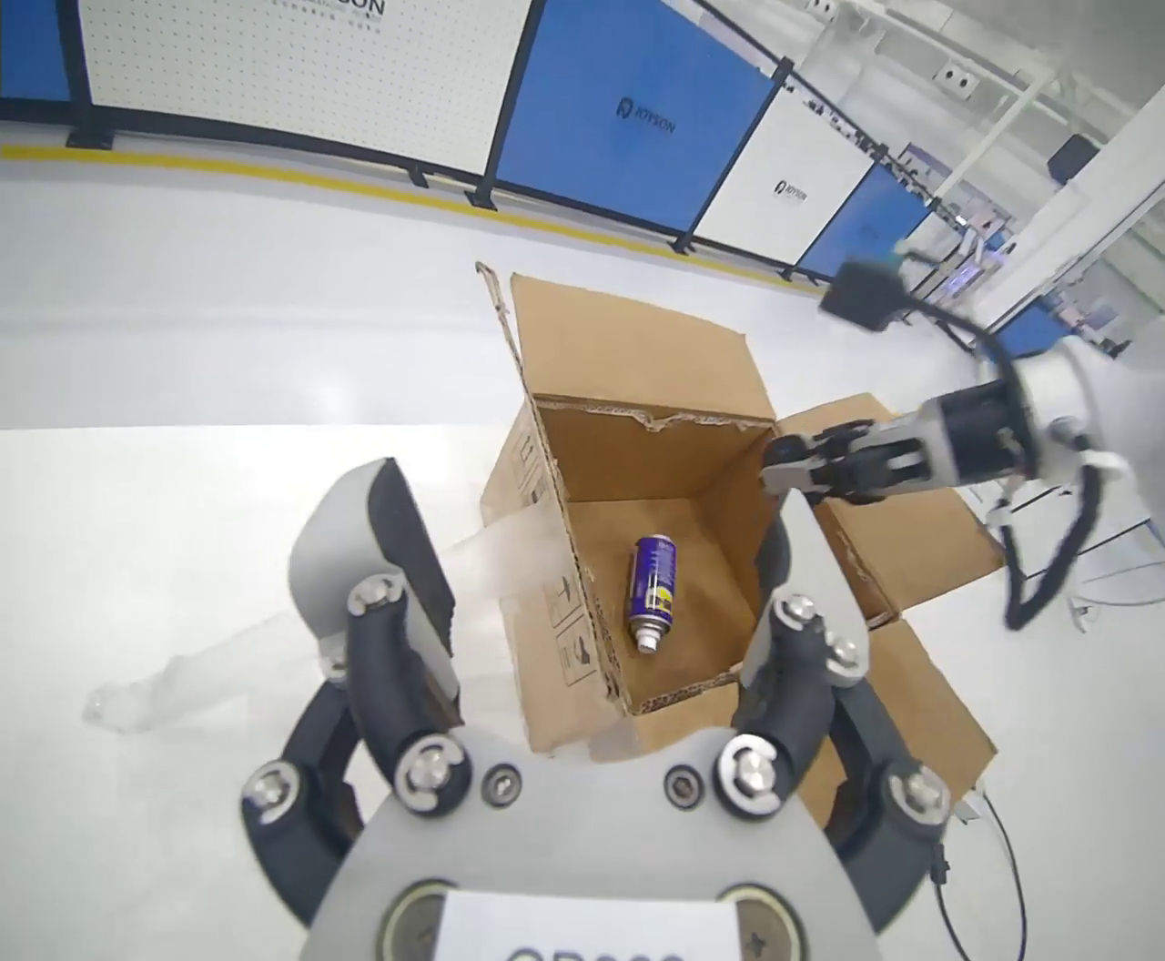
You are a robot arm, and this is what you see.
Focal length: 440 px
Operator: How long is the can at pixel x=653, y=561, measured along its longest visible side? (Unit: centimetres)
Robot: 11.8 cm
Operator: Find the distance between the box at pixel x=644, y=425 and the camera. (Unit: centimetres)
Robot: 40.8 cm
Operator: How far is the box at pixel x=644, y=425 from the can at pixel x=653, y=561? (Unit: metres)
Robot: 0.139 m
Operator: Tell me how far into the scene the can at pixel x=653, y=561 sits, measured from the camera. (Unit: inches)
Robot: 17.4 in
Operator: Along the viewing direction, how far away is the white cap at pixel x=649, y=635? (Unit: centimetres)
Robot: 41.4 cm
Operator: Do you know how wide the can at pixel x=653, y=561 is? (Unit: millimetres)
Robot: 43 mm
